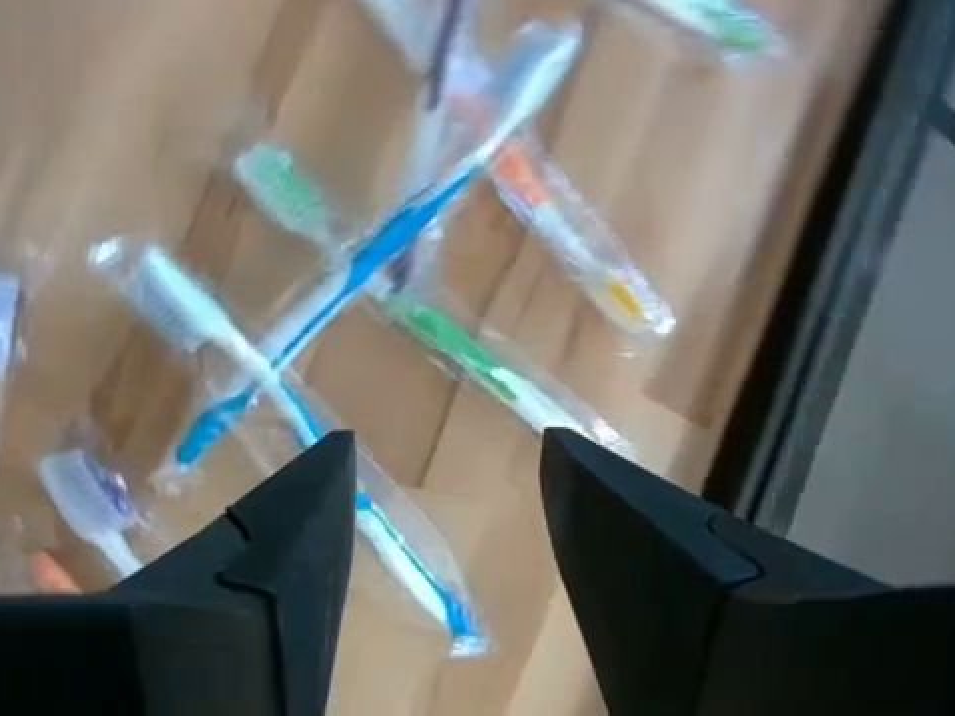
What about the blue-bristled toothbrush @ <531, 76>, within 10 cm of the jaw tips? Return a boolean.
false
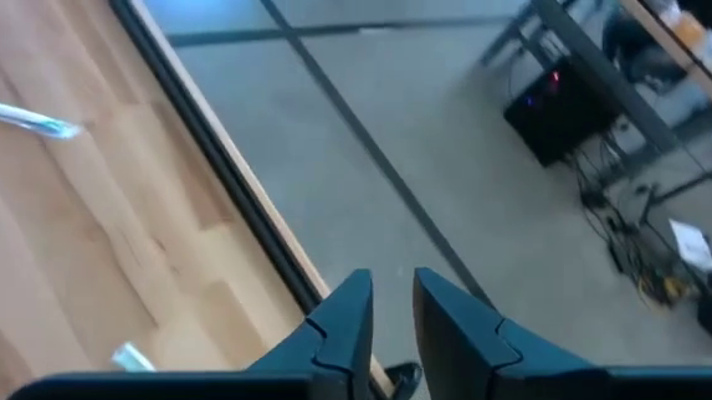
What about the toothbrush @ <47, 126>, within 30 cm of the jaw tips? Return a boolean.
false
